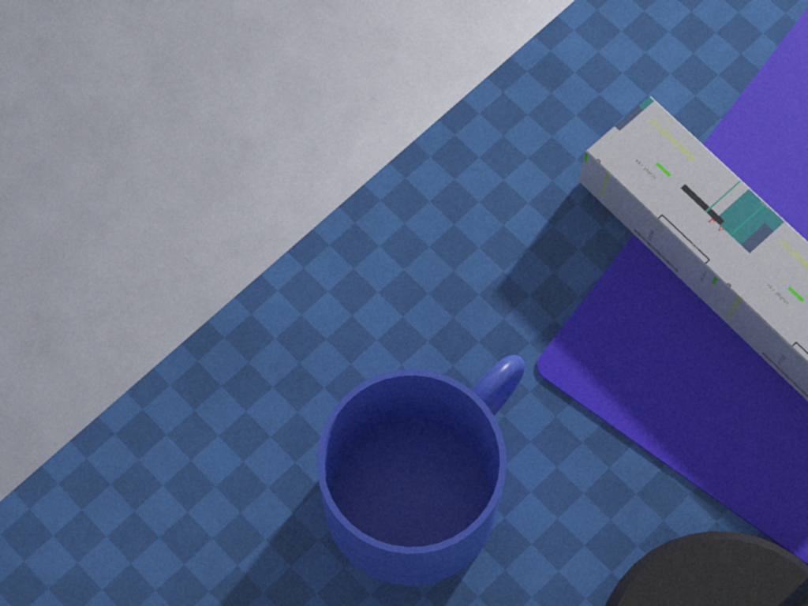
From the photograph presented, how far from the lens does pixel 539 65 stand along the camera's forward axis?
906mm

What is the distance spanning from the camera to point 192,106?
74.51 inches

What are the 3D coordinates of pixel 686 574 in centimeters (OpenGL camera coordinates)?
(13.7, -13.2, -78.9)

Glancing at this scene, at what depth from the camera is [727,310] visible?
0.838m

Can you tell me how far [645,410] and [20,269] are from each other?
1136mm

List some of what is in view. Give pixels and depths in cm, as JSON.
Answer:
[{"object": "mug", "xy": [415, 471], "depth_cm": 82.1}]

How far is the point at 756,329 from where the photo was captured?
32.51 inches

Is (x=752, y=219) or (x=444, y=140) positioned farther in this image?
(x=444, y=140)

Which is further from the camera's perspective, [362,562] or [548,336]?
[548,336]

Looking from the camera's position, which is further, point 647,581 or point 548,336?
point 548,336

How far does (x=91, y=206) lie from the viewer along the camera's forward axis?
1.848 meters

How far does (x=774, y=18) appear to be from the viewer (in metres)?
0.916

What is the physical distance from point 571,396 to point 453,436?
6.5cm

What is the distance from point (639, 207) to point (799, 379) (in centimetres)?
12.0

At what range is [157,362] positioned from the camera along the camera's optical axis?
1.784 meters

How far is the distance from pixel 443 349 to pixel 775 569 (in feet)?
0.656

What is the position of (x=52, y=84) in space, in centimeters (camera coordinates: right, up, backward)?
(-41.2, 25.7, -190.2)

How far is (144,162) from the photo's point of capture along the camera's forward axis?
1.868 meters
